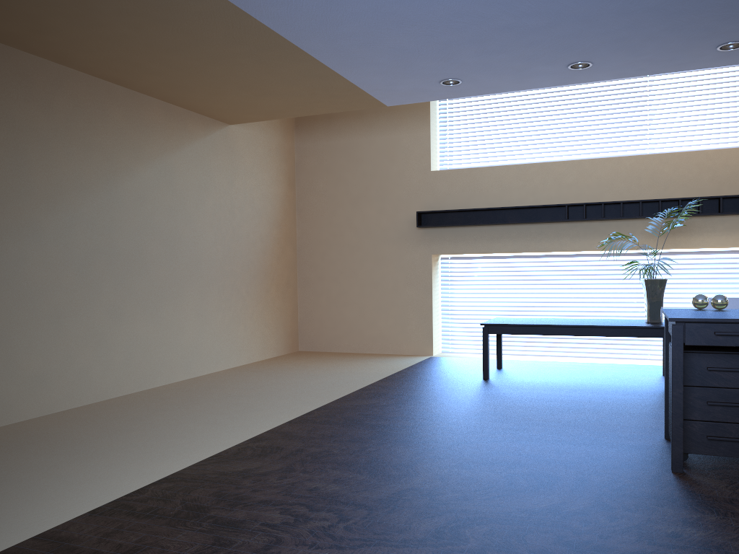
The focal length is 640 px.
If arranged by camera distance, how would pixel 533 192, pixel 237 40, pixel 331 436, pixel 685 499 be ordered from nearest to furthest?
pixel 685 499 → pixel 331 436 → pixel 237 40 → pixel 533 192

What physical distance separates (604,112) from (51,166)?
21.2 ft

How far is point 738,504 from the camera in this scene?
3.16 meters

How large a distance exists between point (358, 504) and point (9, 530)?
164 cm

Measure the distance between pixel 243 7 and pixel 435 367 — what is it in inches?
185

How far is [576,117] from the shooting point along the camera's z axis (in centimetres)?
833

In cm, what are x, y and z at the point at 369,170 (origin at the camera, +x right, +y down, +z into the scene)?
(-1, -175, 907)

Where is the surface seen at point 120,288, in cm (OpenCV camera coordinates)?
(-243, -5, 624)

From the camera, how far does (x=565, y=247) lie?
8.12 metres

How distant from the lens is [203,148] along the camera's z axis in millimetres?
7454

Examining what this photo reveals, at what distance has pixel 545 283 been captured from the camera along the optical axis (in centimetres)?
856

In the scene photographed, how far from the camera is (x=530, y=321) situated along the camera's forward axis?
23.0ft

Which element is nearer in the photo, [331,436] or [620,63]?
[331,436]

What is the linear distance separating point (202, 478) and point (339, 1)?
3226 mm

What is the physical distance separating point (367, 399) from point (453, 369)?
6.50ft

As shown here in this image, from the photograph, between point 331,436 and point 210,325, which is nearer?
point 331,436

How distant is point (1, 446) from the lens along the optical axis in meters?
4.44

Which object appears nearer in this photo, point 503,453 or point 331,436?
point 503,453

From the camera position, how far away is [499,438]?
14.6 ft

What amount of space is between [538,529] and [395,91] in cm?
486

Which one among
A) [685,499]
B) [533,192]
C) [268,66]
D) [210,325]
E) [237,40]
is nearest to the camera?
[685,499]

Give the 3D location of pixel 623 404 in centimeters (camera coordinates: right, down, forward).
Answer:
(219, 95, 551)

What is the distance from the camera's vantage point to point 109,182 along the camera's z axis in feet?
20.0
